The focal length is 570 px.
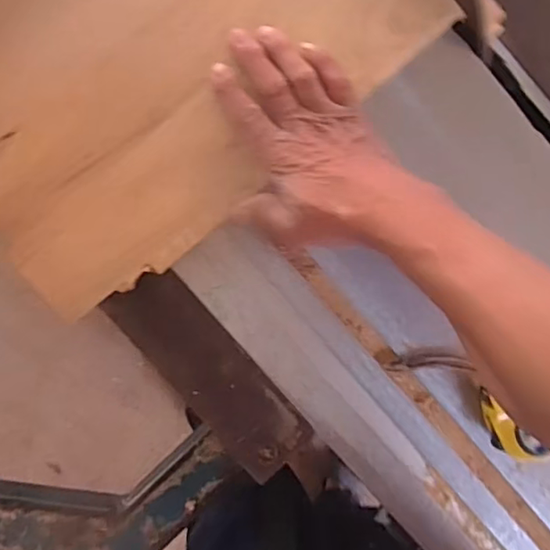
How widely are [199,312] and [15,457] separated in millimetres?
1070

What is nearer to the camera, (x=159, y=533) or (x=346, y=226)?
(x=346, y=226)

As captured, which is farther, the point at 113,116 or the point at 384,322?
the point at 384,322

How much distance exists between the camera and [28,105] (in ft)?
1.350

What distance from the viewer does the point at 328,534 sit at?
573 mm

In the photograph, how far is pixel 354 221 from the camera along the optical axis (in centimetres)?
38.0

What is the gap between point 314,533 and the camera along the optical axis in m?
0.565

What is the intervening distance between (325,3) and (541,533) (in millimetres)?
473

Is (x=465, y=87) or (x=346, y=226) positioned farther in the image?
(x=465, y=87)

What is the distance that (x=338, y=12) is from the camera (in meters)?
0.424

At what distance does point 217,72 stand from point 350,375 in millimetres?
259

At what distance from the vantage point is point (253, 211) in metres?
0.425

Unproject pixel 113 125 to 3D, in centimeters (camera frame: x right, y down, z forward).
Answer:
(-12.0, -11.3, 41.8)

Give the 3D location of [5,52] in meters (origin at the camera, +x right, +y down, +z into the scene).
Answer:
(-0.197, -0.165, 0.409)

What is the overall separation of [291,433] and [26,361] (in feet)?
3.483

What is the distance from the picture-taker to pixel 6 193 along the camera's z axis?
0.410m

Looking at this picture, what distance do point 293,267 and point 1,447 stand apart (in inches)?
43.85

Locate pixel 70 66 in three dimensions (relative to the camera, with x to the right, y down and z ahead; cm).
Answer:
(-15.1, -15.6, 41.4)

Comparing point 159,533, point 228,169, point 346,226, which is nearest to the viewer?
point 346,226

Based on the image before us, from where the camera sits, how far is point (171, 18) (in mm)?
408

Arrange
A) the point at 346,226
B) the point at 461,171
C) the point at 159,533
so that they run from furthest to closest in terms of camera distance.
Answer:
the point at 159,533, the point at 461,171, the point at 346,226

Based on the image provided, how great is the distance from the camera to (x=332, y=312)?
0.462 meters

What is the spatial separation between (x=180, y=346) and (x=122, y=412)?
41.79 inches
